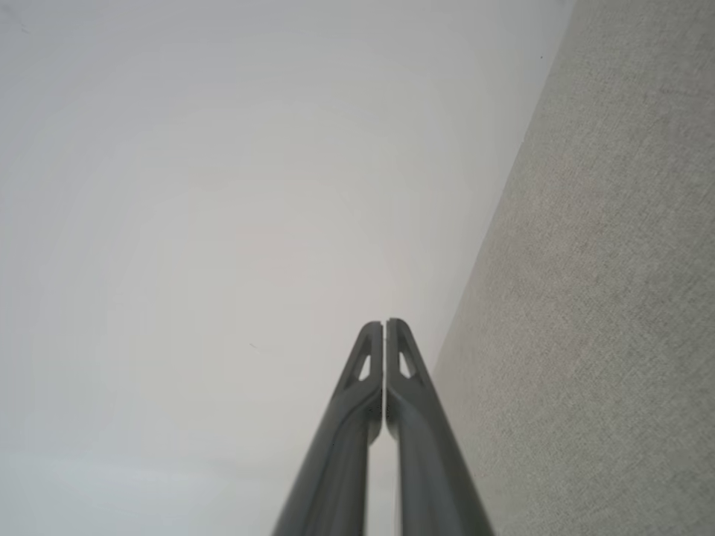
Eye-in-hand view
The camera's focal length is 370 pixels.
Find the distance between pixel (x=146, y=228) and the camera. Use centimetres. 57.1
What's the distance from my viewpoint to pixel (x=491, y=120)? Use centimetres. 49.4
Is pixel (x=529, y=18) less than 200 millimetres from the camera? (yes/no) no
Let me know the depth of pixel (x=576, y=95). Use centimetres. 26.0
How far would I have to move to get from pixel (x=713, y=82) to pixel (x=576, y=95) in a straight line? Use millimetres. 120
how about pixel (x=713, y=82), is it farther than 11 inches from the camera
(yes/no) no
